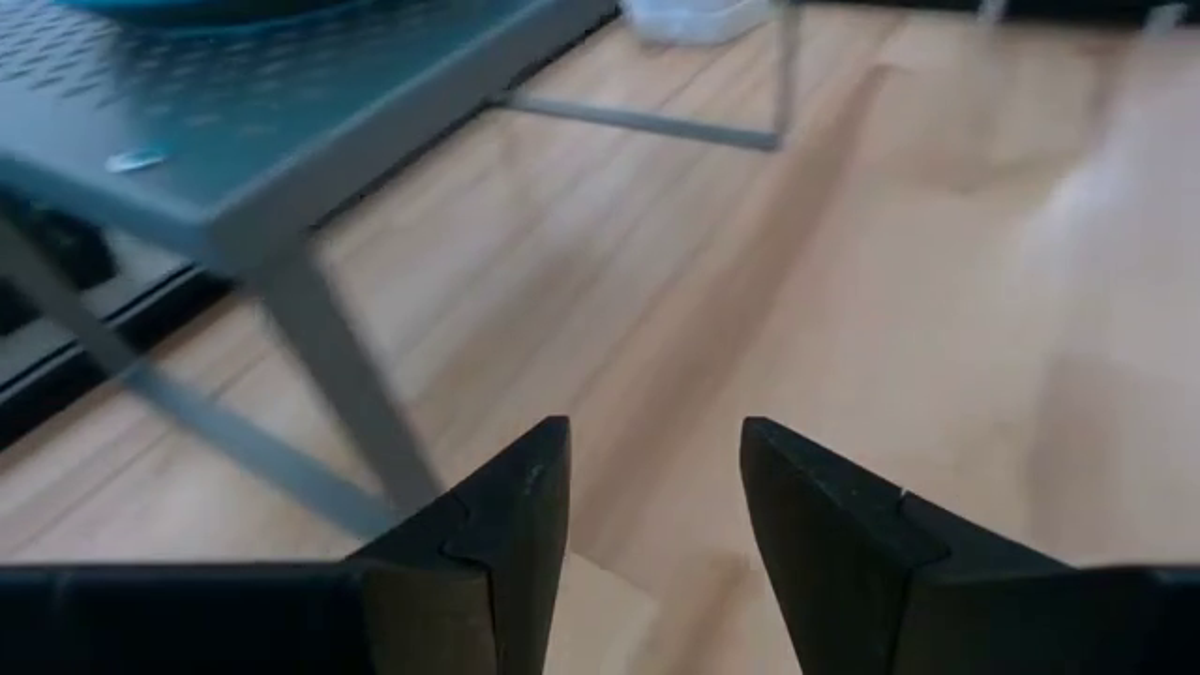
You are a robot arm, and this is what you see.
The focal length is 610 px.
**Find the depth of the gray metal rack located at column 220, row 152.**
4.3 inches

